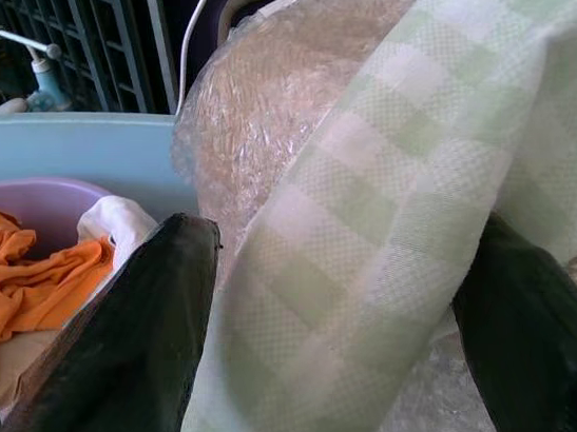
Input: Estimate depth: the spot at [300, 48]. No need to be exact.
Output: 13 centimeters
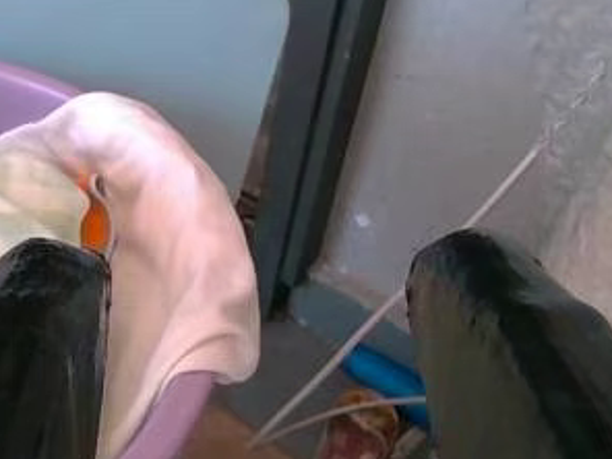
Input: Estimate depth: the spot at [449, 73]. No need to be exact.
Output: 89 centimeters
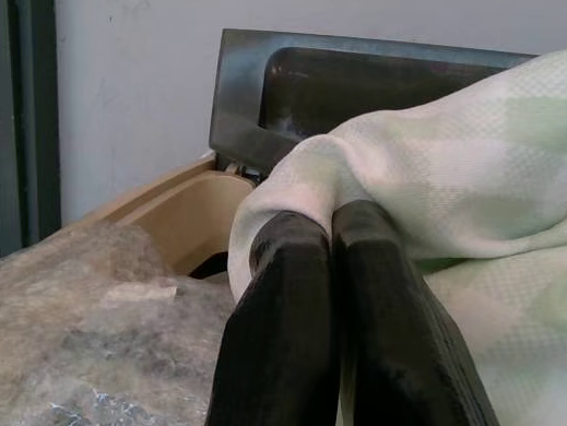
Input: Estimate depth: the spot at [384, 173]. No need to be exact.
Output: 9 centimeters
